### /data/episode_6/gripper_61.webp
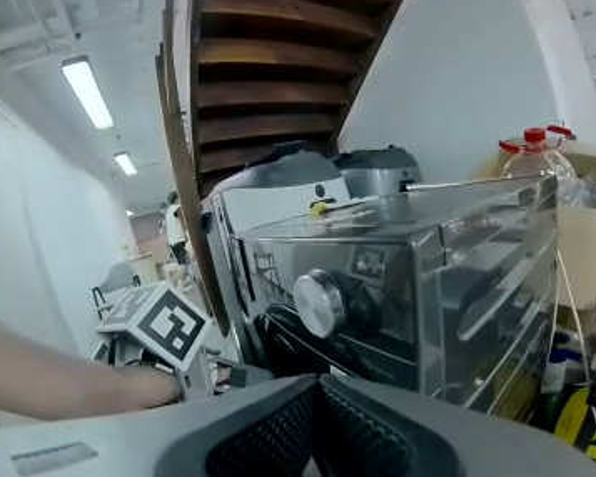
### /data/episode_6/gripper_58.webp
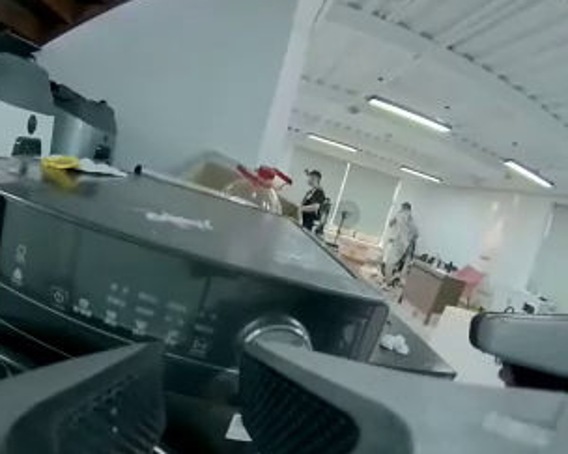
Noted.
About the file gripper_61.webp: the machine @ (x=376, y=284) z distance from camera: 6.8 inches
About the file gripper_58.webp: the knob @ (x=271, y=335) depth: 8.6 inches
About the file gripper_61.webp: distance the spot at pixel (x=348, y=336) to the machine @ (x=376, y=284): 2.6 inches
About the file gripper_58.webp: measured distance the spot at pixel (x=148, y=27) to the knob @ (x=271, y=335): 67.9 inches
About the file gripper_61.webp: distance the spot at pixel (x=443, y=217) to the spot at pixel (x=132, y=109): 139.2 inches
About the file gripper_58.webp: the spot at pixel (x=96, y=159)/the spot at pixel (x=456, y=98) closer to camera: The spot at pixel (x=96, y=159)
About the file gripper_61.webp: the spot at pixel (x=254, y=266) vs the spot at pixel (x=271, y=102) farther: The spot at pixel (x=271, y=102)
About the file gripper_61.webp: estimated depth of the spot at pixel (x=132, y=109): 102.3 inches
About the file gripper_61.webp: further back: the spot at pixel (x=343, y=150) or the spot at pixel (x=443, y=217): The spot at pixel (x=343, y=150)
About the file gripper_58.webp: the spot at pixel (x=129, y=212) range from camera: 10.8 inches
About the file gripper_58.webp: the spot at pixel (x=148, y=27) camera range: 48.2 inches
